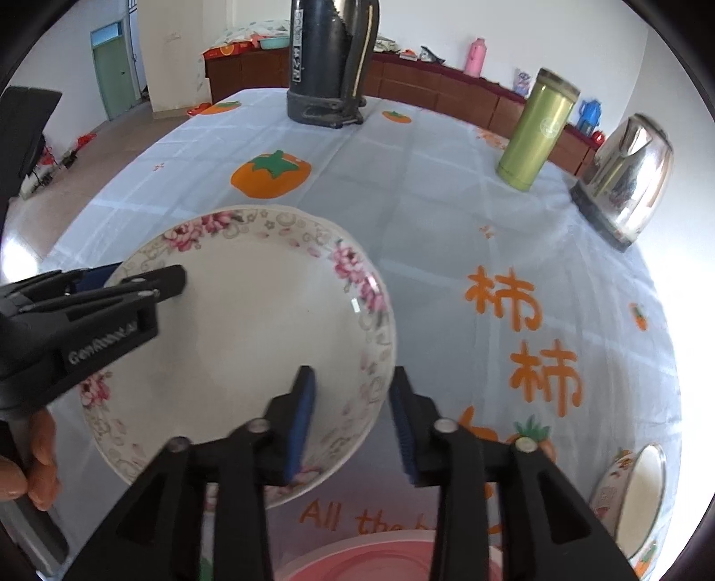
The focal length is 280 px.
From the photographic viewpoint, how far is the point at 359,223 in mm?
230

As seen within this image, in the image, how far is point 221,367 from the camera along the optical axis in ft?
0.470

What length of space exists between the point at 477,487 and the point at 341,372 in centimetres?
8.9

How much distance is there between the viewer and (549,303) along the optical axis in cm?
20.6

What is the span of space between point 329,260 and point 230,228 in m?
0.074

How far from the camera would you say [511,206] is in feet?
0.919

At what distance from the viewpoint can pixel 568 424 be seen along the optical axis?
14.8 cm

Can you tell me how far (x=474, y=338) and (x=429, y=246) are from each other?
3.45 inches

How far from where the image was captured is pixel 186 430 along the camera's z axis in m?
0.120

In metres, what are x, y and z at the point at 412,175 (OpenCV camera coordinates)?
(0.071, -0.149, 0.281)

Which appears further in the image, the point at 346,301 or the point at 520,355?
the point at 520,355

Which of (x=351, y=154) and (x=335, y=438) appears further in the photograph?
(x=351, y=154)

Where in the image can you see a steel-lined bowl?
(635, 496)

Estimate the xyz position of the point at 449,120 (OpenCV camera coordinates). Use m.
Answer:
(0.197, -0.363, 0.422)

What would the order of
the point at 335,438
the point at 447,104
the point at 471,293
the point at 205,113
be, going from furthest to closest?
the point at 447,104 → the point at 205,113 → the point at 471,293 → the point at 335,438

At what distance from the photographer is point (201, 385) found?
0.446 ft

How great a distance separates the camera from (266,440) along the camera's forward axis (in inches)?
2.77
